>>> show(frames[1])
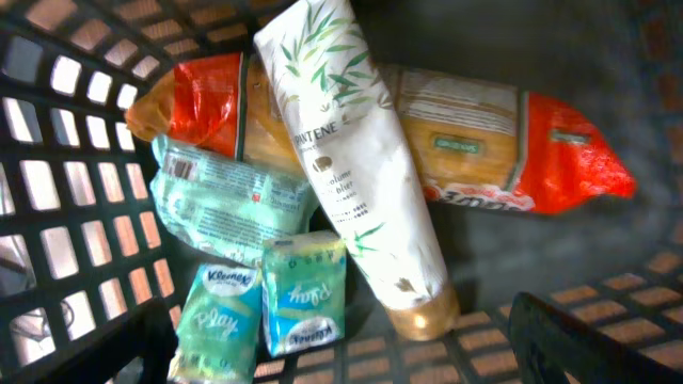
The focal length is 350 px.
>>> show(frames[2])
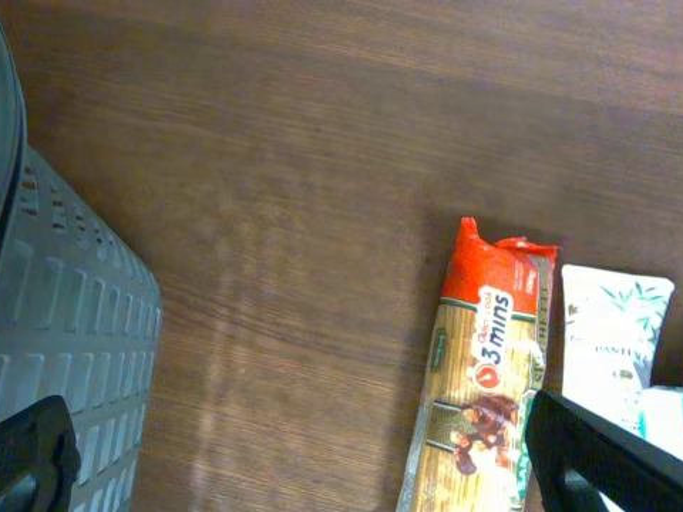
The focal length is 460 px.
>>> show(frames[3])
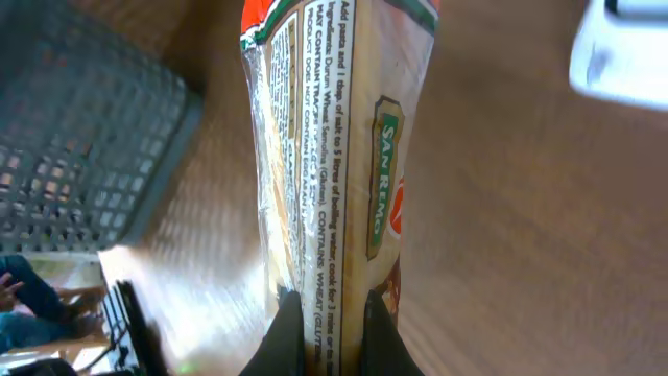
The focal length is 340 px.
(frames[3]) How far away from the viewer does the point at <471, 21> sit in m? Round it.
0.36 meters
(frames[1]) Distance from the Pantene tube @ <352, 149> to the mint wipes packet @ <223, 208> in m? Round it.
0.10 meters
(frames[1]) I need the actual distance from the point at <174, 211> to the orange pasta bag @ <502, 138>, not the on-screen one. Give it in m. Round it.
0.21 meters
